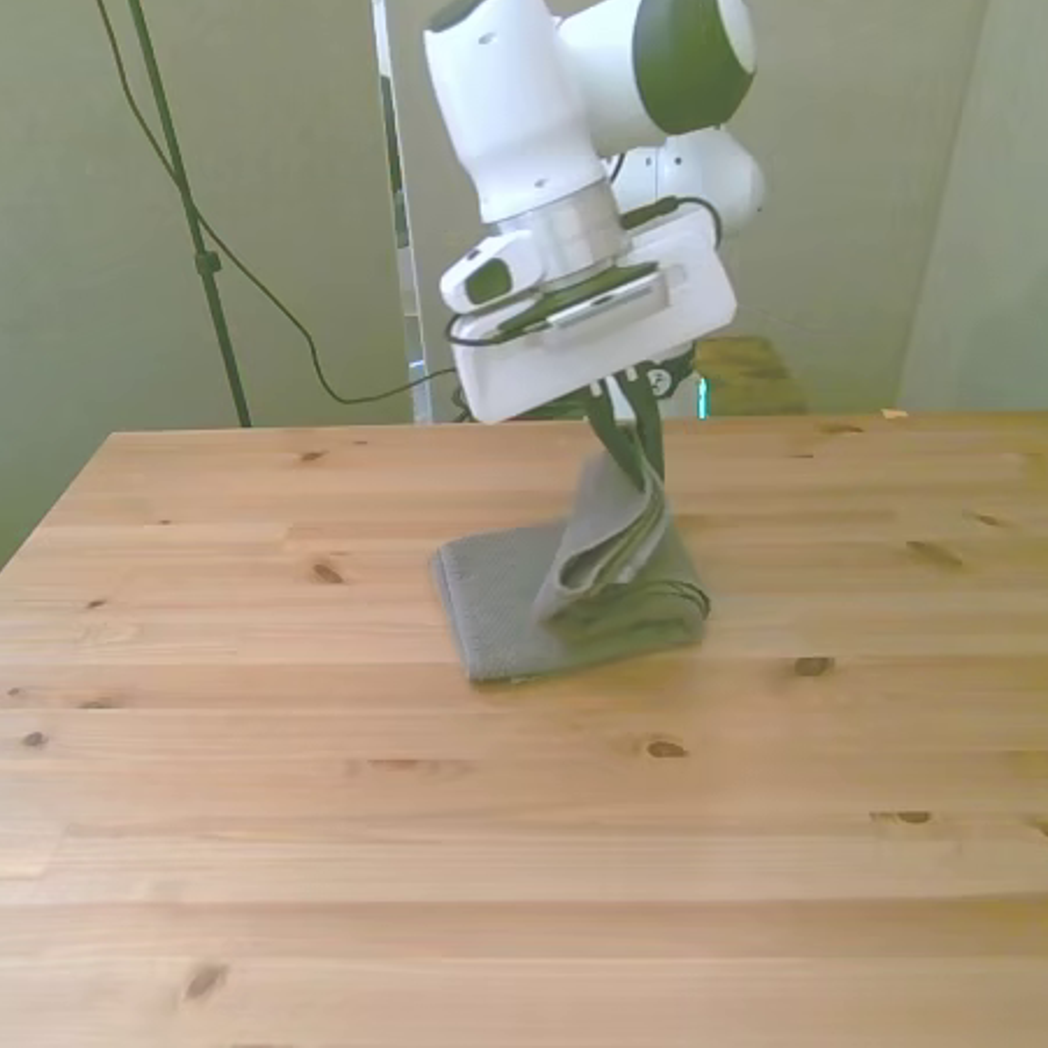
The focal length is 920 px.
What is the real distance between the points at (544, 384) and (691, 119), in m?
0.194
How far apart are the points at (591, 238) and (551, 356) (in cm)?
8.5
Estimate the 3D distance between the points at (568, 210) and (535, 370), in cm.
11.0
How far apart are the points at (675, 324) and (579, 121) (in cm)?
14.7
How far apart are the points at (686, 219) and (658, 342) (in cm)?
8.4
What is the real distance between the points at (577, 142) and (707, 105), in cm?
8.7
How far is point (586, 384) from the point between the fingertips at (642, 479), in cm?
9.1
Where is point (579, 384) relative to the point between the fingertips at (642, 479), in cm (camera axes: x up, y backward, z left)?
6.6, 4.4, 5.0
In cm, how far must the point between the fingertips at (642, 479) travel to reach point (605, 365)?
9.9
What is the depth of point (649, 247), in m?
0.613
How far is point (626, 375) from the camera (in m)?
0.647
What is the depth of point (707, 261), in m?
0.622
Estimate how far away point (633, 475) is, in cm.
67.3
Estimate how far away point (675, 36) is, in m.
0.554
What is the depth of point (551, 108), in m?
0.553
